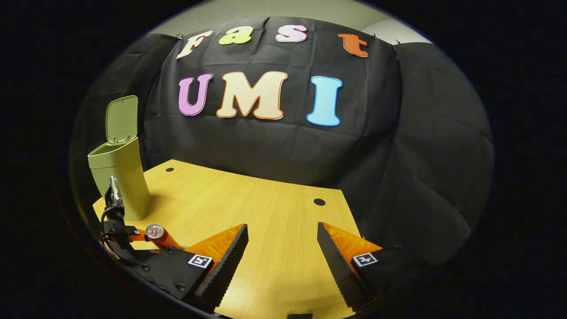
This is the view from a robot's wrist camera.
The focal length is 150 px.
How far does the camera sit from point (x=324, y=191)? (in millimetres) Roughly 719 mm.
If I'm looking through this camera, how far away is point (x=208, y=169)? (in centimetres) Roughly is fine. Roughly 79 cm.
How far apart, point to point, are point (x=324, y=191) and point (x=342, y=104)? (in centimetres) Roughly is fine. Roughly 51 cm.
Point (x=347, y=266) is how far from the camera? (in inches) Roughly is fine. Roughly 3 in.
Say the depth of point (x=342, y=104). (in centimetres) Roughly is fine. Roughly 60 cm.
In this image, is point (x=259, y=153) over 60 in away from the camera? No.
